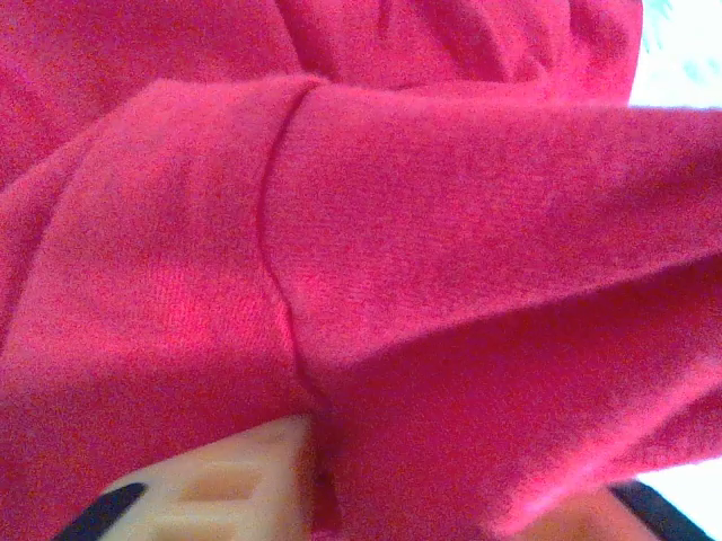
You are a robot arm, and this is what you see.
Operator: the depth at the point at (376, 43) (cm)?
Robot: I'd say 20.6 cm.
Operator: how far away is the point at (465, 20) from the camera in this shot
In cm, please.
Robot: I'd say 22.5 cm.
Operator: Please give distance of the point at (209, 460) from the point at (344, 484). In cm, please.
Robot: Approximately 2.4 cm.
